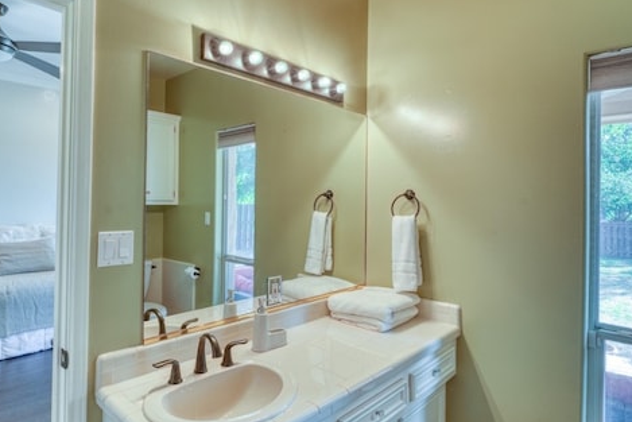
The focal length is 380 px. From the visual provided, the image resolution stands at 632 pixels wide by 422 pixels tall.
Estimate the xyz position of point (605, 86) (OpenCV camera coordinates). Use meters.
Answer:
(1.20, -0.52, 1.66)

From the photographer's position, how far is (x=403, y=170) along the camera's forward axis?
2179 millimetres

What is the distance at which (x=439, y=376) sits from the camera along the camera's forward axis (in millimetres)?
1860

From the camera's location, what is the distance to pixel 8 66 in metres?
3.88

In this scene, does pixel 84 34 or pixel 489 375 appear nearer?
pixel 84 34

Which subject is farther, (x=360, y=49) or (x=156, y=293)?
(x=360, y=49)

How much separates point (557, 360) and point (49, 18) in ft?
12.6

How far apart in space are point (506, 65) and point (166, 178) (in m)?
1.64

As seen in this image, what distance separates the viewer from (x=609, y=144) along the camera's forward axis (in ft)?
5.61

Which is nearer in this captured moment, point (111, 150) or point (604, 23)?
point (111, 150)

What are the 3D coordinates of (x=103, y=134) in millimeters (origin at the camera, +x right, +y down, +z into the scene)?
(-707, -256, 1207)

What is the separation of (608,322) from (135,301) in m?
1.93

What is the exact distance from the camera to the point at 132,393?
3.86 ft

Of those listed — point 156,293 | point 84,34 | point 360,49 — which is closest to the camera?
point 84,34

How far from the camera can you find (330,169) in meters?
2.23

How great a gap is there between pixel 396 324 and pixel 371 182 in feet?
2.73

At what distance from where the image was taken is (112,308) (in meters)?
1.25

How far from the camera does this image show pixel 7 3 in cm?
244

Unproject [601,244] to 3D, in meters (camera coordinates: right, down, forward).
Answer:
(1.23, 0.14, 1.74)

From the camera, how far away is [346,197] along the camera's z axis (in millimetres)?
2280

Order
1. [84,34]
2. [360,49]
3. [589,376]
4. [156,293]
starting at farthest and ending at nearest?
[360,49] > [589,376] > [156,293] > [84,34]

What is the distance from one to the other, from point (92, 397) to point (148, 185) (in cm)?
72

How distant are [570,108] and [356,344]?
4.50 ft
